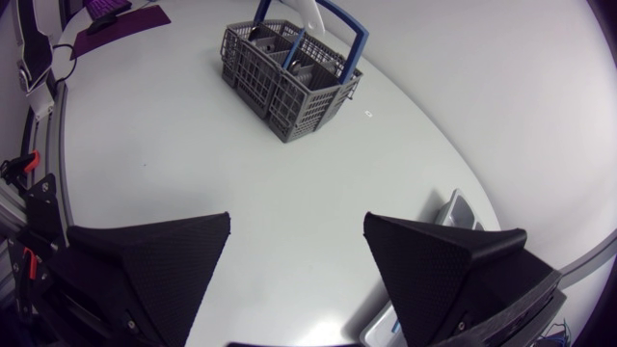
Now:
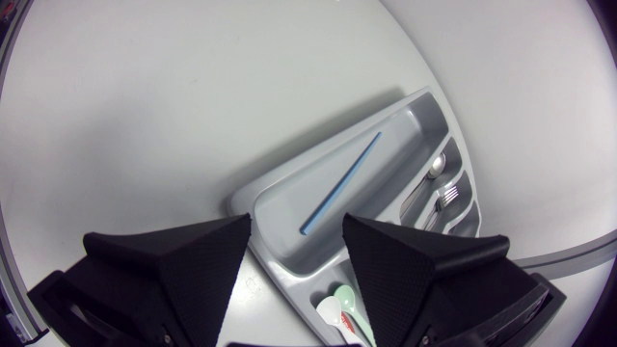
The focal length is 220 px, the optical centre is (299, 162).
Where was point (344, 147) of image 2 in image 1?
hidden
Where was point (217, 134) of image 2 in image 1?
[338, 298]
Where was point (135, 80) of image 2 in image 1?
[267, 277]
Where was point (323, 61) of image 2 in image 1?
[383, 205]
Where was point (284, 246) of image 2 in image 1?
[385, 342]
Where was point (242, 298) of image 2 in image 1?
out of view
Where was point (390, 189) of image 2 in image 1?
hidden
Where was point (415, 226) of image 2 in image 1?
hidden
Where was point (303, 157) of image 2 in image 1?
hidden
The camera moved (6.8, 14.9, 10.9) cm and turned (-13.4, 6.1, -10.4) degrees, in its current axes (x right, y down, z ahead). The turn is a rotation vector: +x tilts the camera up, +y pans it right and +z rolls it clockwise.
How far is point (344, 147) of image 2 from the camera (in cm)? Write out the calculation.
In image 1: hidden, so can't triangulate
Depth by eye ~ 24.3 cm
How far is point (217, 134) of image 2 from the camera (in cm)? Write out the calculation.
In image 1: (338, 298)
Lens distortion: too large to triangulate
Depth by eye ~ 18.2 cm
